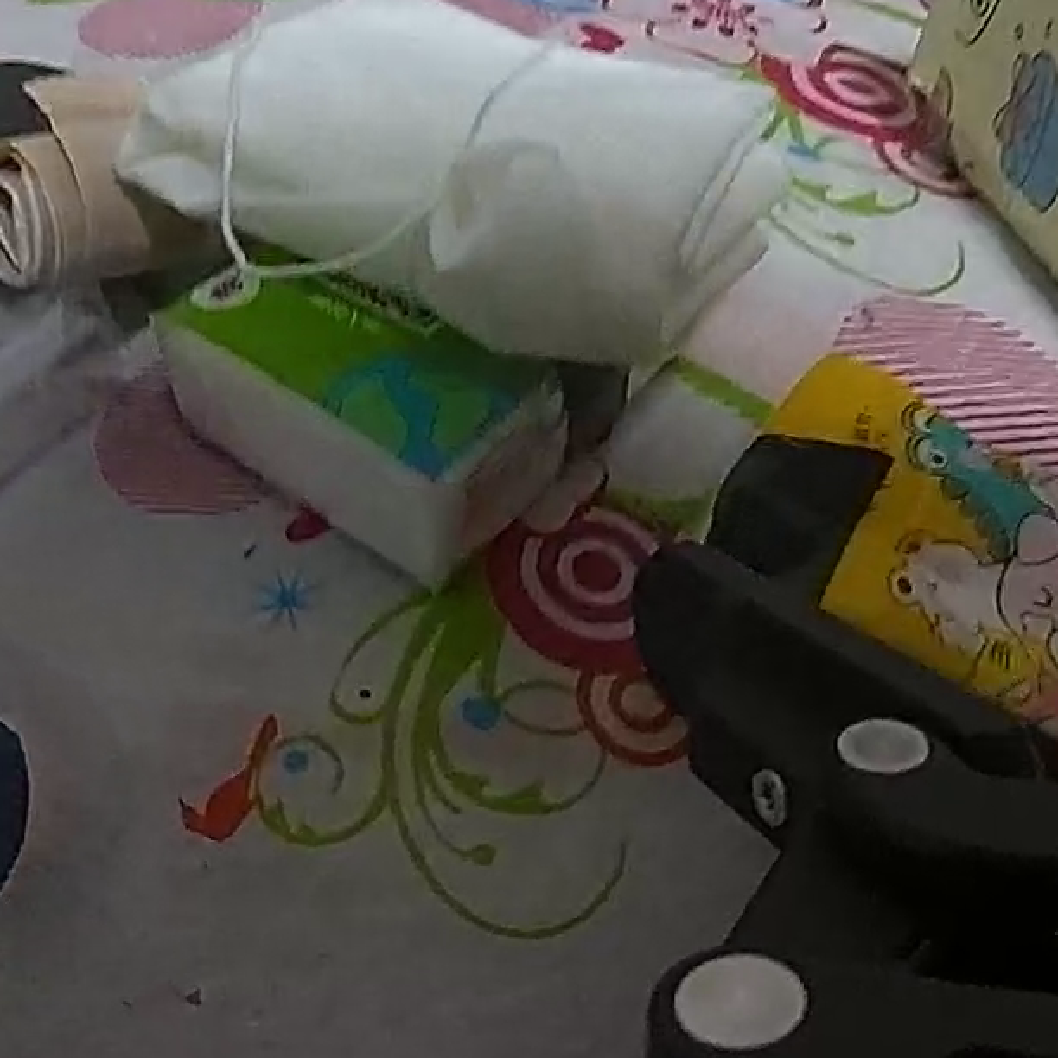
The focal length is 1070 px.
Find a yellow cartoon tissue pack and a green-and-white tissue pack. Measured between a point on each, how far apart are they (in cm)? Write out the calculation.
Yellow cartoon tissue pack: at (987, 578), depth ≈ 11.4 cm
Green-and-white tissue pack: at (367, 407), depth ≈ 13.6 cm
Gap across the image ≈ 7.8 cm
Depth gap = 13.6 - 11.4 = 2.2 cm
Total distance = √(gap across the image² + depth gap²) = √(7.8² + 2.2²) = 8.1 cm
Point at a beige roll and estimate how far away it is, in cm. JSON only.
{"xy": [37, 197], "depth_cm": 15.2}
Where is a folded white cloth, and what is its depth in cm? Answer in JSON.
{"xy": [488, 165], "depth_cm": 12.5}
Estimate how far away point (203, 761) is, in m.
0.127
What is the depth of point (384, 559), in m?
0.150
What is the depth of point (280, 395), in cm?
14.0
